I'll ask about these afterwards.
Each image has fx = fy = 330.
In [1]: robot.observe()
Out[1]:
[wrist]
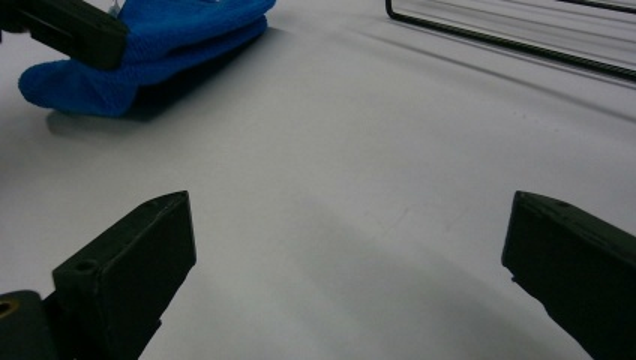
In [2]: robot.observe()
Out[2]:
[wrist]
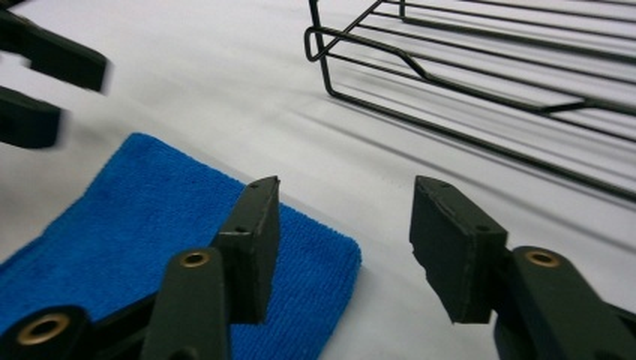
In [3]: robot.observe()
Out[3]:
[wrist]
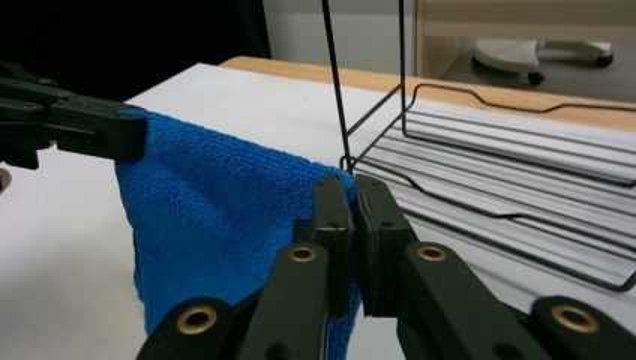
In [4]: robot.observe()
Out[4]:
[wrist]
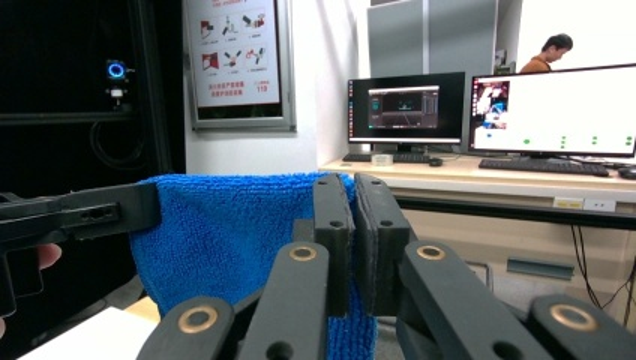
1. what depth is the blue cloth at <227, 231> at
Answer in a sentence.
The image puts the blue cloth at <227, 231> at a depth of 6.2 in.
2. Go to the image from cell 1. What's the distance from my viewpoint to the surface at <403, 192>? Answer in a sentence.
Judging by eye, the surface at <403, 192> is 5.9 in from the camera.
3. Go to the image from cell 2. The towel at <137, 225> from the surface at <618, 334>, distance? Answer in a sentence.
A string stretched from the towel at <137, 225> to the surface at <618, 334> would measure 7.5 in.
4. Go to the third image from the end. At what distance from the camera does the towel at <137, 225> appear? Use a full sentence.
The camera's distance to the towel at <137, 225> comes out to 6.9 in.
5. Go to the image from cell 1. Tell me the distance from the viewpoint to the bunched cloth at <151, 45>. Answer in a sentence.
The camera is separated from the bunched cloth at <151, 45> by 7.3 in.
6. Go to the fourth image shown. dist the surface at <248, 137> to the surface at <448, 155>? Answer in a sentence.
Between the surface at <248, 137> and the surface at <448, 155>, the distance is 42.4 in.
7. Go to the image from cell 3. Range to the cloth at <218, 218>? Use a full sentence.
The camera's distance to the cloth at <218, 218> comes out to 6.1 in.
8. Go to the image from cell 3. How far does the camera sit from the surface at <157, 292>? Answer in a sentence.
Looking through the camera, the surface at <157, 292> is about 7.2 in away.
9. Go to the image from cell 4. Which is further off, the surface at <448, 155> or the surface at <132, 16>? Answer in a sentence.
Seen from the camera, of the surface at <448, 155> and the surface at <132, 16> the further one is the surface at <448, 155>.
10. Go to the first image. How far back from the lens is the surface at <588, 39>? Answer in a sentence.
The surface at <588, 39> appears at a camera distance of 7.3 in.
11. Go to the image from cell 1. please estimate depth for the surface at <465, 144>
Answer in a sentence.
The estimated depth of the surface at <465, 144> from the camera is 6.3 in.
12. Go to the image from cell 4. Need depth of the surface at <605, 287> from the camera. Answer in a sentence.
Judging by eye, the surface at <605, 287> is 46.3 in from the camera.
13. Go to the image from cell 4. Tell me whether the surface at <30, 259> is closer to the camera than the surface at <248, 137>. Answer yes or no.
Yes.
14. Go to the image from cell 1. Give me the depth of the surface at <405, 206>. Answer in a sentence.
The camera is separated from the surface at <405, 206> by 5.8 in.
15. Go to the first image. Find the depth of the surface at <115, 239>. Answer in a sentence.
The distance between the lens and the surface at <115, 239> is 2.5 in.
